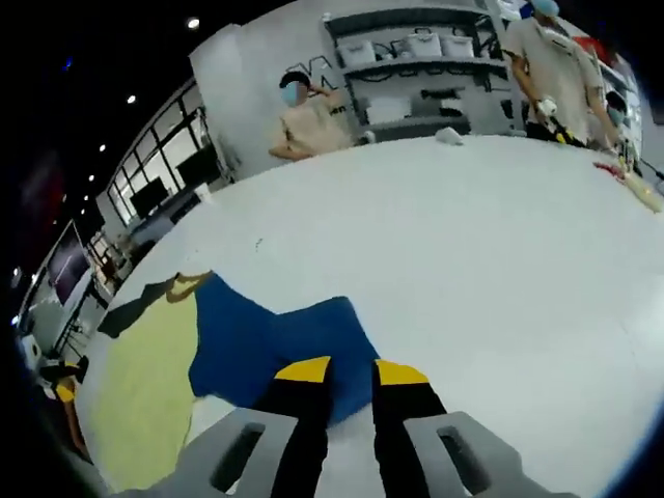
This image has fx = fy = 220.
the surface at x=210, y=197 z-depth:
88.8 cm
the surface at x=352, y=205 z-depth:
38.4 cm
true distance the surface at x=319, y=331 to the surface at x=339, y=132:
153.6 cm
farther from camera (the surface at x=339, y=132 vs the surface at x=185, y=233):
the surface at x=339, y=132
